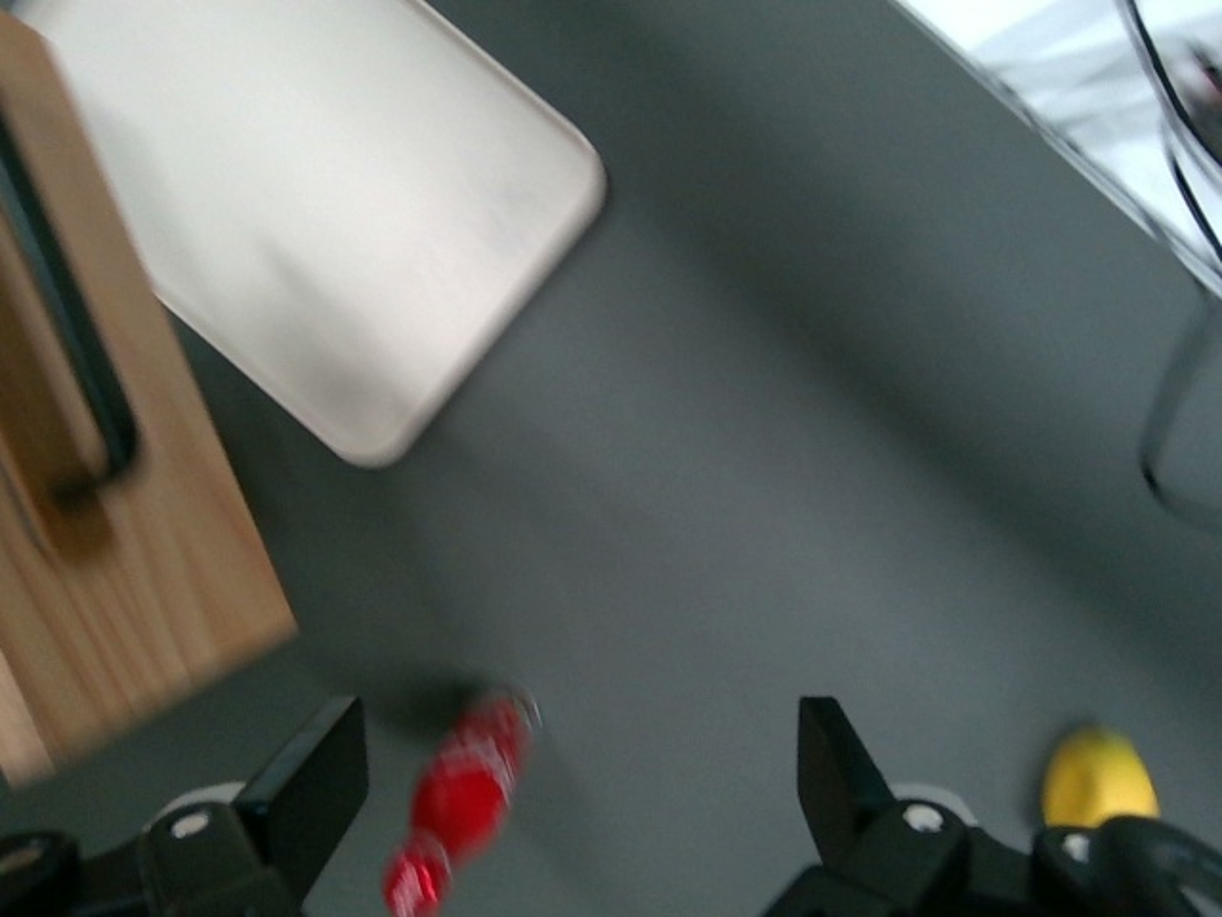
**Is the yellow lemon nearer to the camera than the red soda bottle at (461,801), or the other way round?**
The red soda bottle.

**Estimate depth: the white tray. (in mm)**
506 millimetres.

